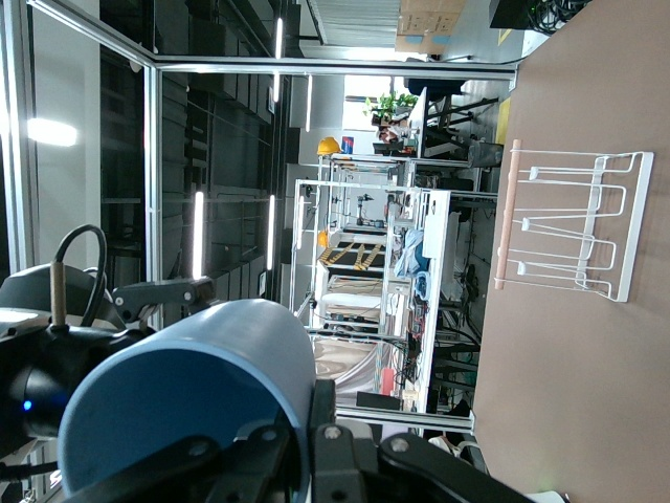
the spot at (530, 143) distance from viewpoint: 107.8 cm
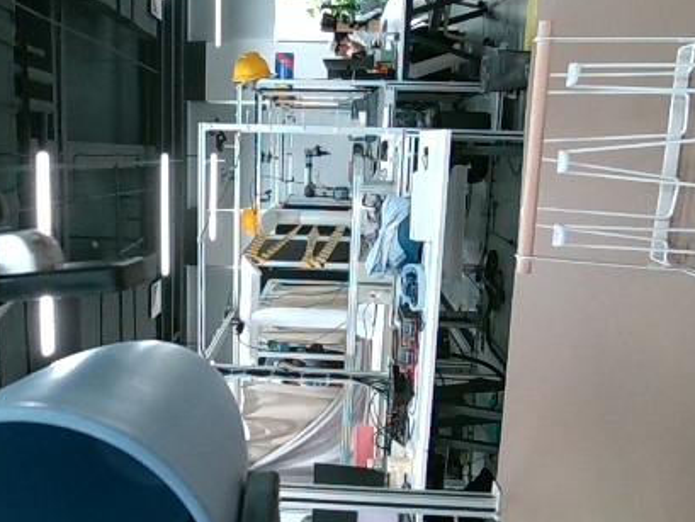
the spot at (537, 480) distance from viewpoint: 123.1 cm
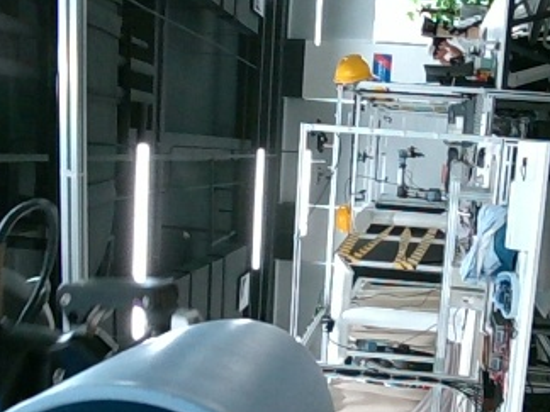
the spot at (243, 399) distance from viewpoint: 13.5 cm
